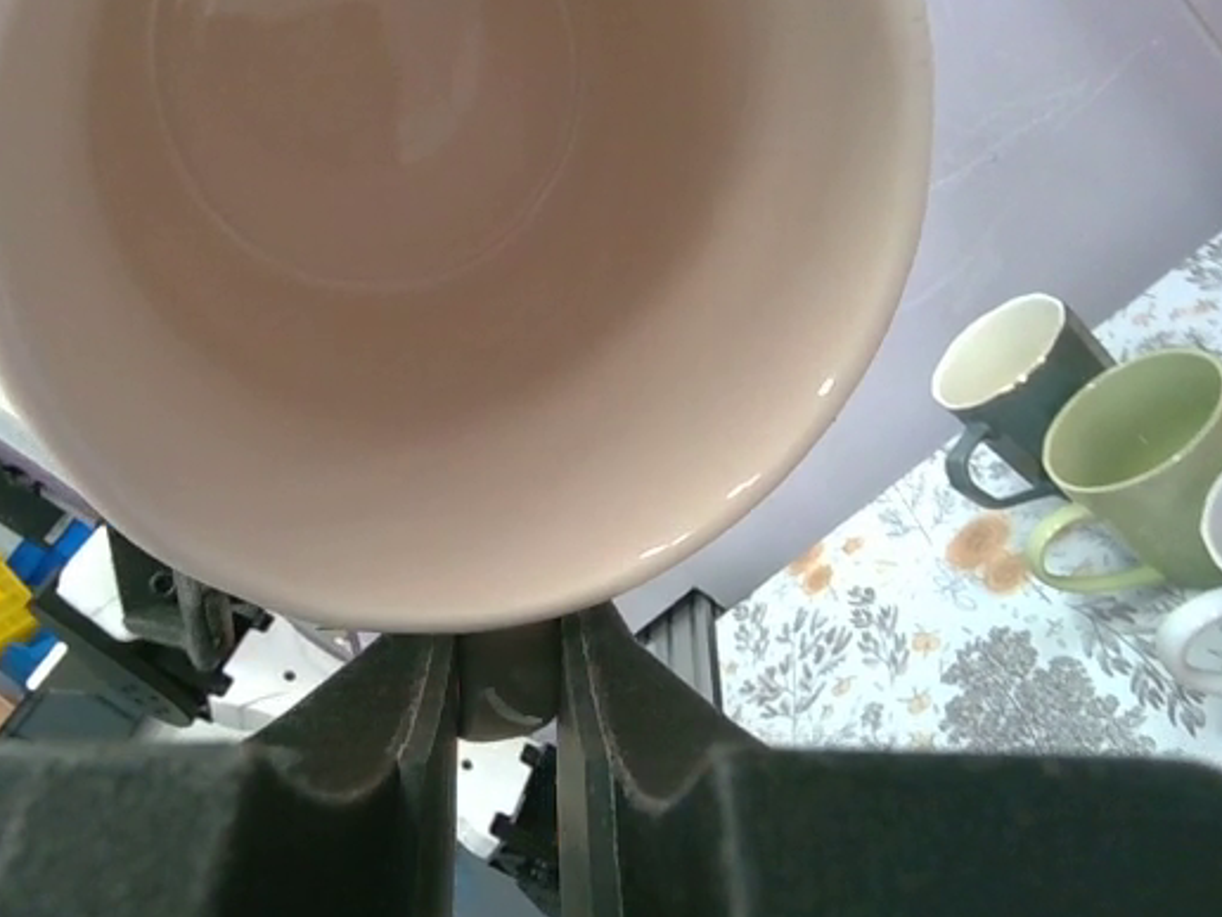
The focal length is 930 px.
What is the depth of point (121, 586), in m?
0.49
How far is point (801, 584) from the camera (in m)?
0.74
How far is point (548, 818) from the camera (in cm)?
54.4
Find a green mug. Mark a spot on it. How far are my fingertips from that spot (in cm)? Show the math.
Where the fingertips would meet: pixel (515, 583), depth ≈ 14.9 cm
Green mug: pixel (1142, 441), depth ≈ 46.7 cm
Ahead = object depth - fingertip depth = 46.7 - 14.9 = 31.8 cm
Right of the fingertips ≈ 31.5 cm
Down from the fingertips ≈ -3.0 cm
Total distance = √(ahead² + right² + down²) = √(31.8² + 31.5² + (-3.0)²) = 44.9 cm
